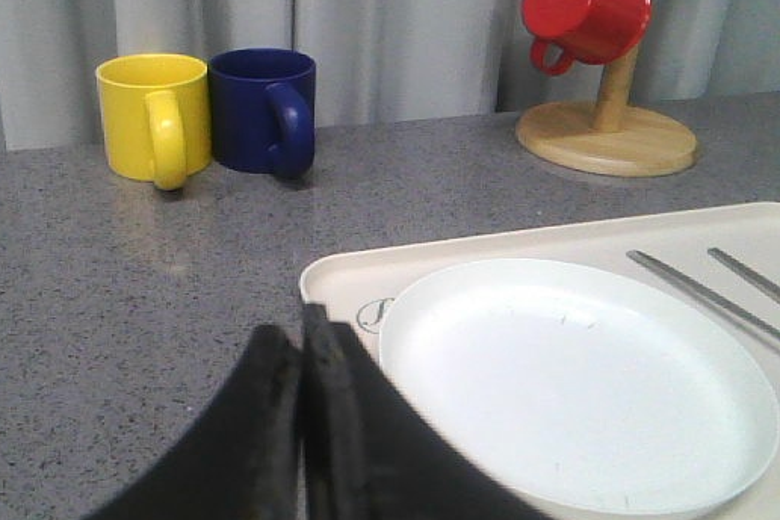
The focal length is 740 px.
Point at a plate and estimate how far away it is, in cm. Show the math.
Pixel: (581, 384)
Endpoints: (418, 282), (745, 489)
Span in the image = √((745 - 418)² + (489 - 282)²) = 387 px
True span ≈ 18.3 cm
Depth = focal length · true span / span in the image = 740 · 18.3 / 387 = 35.0 cm
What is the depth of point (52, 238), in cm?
51.6
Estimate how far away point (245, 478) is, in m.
0.071
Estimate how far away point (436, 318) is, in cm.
42.4
